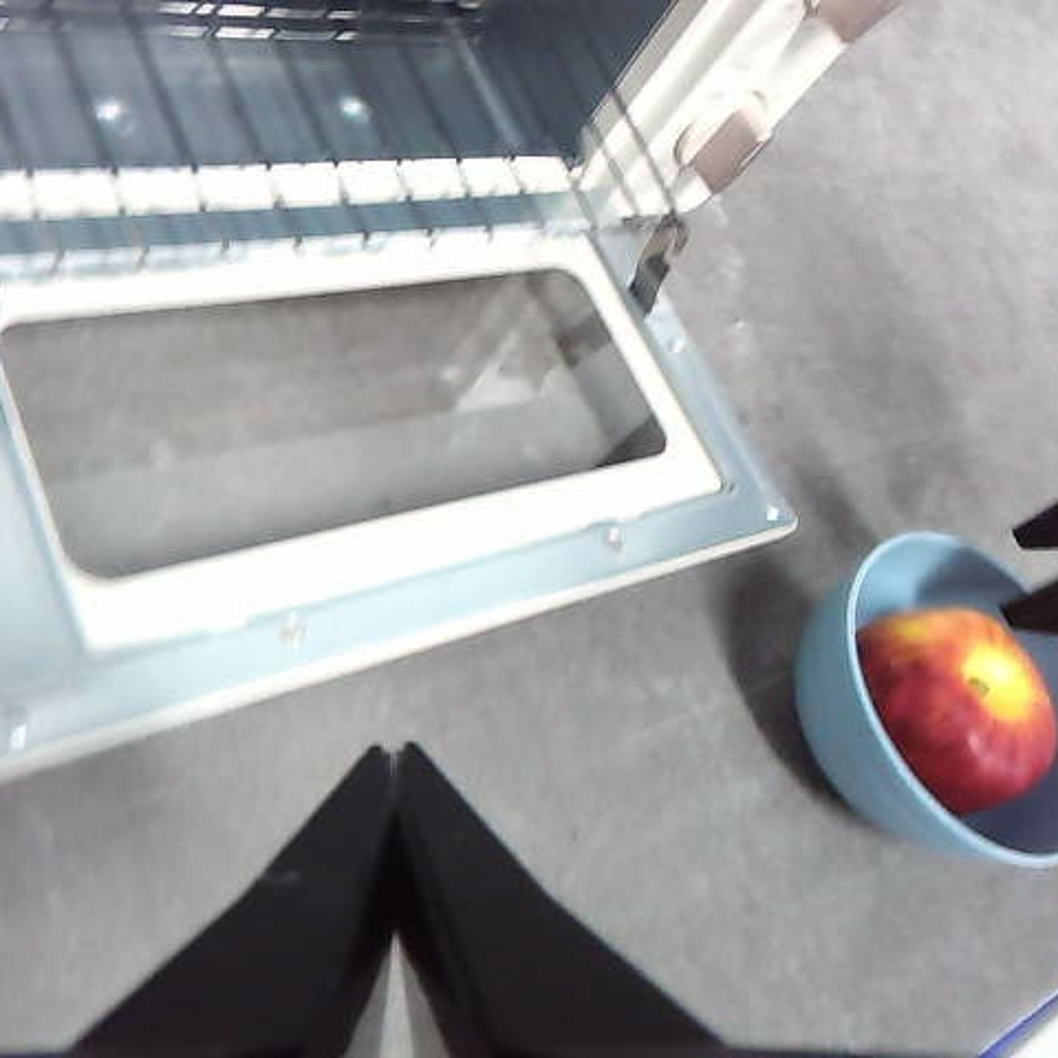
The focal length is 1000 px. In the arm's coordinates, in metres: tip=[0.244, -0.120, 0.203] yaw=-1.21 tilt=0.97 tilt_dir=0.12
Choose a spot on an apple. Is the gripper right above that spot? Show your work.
Apple: pixel (964, 706)
Spot straight below the gripper: (169, 994)
Error right in the image ~ 0.254 m
Error up in the image ~ 0.095 m
Image right, in the arm's axes = (cos(yaw), sin(yaw)) = (cos(-1.21), sin(-1.21)) = (0.353, -0.936)
Image up, in the arm's axes = (-sin(yaw), cos(yaw)) = (0.936, 0.353)
Move = error right * image right + error up * image up = 0.254 * (0.353, -0.936) + 0.095 * (0.936, 0.353) = (0.179, -0.204) m
New position = tip + move = (0.244, -0.120) + (0.179, -0.204) = (0.423, -0.324) m
Length of the move = sqrt(0.179**2 + (-0.204)**2) = 0.271 m
Lined up (within 0.02 m)? 0.271 >= 0.02, so no
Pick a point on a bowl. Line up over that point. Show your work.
Bowl: pixel (915, 571)
Spot straight below the gripper: (169, 994)
Error right in the image ~ 0.271 m
Error up in the image ~ 0.162 m
Image right, in the arm's axes = (cos(yaw), sin(yaw)) = (cos(-1.21), sin(-1.21)) = (0.353, -0.936)
Image up, in the arm's axes = (-sin(yaw), cos(yaw)) = (0.936, 0.353)
Move = error right * image right + error up * image up = 0.271 * (0.353, -0.936) + 0.162 * (0.936, 0.353) = (0.247, -0.196) m
New position = tip + move = (0.244, -0.120) + (0.247, -0.196) = (0.491, -0.316) m
Length of the move = sqrt(0.247**2 + (-0.196)**2) = 0.315 m
Lined up before the move (within 0.02 m)? 0.315 >= 0.02, so no
